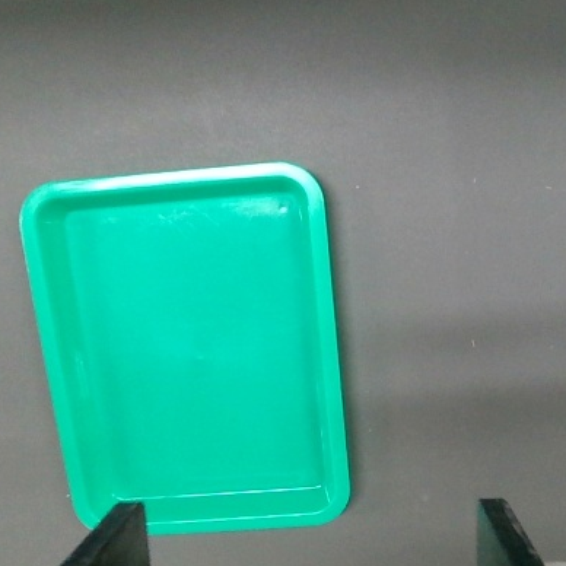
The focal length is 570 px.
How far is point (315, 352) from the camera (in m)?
0.52
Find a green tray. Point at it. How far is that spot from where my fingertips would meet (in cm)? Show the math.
Where the fingertips would meet: at (314, 538), depth ≈ 16.4 cm
Green tray: at (181, 285), depth ≈ 51.8 cm
Ahead = object depth − fingertip depth = 51.8 − 16.4 = 35.4 cm
Right of the fingertips ≈ -14.4 cm
Down from the fingertips ≈ -9.8 cm
Distance = √(ahead² + right² + down²) = √(35.4² + (-14.4)² + (-9.8)²) = 39.5 cm
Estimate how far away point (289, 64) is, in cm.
48.1
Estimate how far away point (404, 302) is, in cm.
51.8
